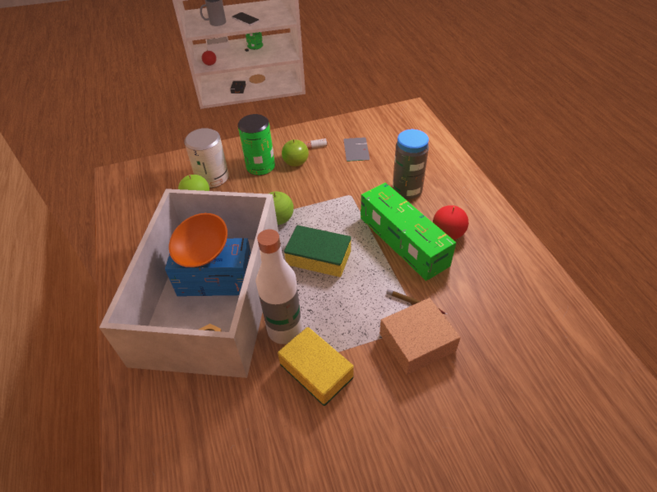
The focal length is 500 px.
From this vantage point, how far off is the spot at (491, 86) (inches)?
106.4 inches

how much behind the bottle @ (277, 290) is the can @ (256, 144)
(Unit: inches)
12.9 inches

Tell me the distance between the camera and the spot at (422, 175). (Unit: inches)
39.9 inches

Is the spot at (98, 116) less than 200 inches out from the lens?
yes

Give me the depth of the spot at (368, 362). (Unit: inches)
31.7 inches

